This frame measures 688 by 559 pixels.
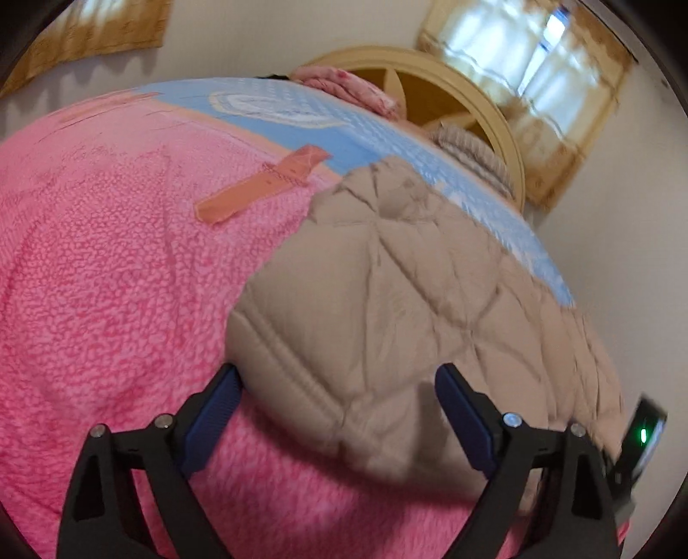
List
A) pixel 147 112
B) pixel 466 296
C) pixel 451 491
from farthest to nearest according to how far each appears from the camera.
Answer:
pixel 147 112 > pixel 466 296 > pixel 451 491

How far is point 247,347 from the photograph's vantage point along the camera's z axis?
9.8 cm

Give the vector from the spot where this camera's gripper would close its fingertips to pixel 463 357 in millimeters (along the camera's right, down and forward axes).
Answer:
(73, 2, 6)

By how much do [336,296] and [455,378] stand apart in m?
0.059

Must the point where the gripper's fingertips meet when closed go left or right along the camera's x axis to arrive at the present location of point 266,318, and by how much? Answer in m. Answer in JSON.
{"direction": "left", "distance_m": 0.026}

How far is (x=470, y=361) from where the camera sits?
0.137 metres

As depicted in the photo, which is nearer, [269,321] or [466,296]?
[269,321]

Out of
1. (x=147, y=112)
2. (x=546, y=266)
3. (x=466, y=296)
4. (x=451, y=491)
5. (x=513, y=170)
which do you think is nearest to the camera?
(x=451, y=491)

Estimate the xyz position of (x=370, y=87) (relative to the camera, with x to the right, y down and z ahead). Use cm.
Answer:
(16.0, -100.5, 99.3)

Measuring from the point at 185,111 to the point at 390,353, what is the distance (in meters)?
0.496

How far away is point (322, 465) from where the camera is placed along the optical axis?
10.6 cm

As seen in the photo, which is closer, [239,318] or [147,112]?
[239,318]

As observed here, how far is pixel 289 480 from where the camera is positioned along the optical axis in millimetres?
95

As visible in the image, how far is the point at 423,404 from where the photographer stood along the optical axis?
0.351ft

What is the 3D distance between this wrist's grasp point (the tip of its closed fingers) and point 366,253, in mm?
57

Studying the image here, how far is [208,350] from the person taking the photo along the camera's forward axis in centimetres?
12.0

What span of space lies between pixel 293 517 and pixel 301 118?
2.093ft

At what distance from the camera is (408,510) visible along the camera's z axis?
0.100 metres

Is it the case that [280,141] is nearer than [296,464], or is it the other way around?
[296,464]

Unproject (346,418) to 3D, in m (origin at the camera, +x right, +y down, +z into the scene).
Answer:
(0.004, 0.046, 0.091)

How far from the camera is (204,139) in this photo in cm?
26.8

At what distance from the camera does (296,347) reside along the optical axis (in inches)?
3.78

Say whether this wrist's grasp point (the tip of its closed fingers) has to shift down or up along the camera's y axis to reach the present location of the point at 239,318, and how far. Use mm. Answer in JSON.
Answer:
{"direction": "up", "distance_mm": 25}

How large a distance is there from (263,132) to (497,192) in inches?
51.29

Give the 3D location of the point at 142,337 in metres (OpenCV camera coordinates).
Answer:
(-0.101, 0.023, 0.108)

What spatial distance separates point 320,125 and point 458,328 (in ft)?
1.795

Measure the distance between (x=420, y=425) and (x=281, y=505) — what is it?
0.072 metres
